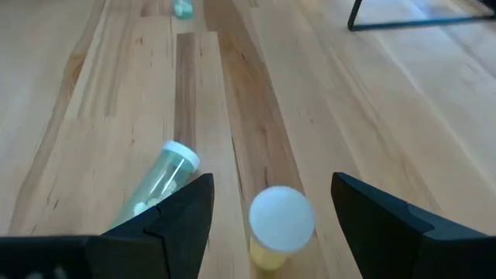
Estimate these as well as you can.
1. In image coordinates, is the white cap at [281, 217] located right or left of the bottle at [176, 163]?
right
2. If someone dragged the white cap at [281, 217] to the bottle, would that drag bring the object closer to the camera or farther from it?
farther
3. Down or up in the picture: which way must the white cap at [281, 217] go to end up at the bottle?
up
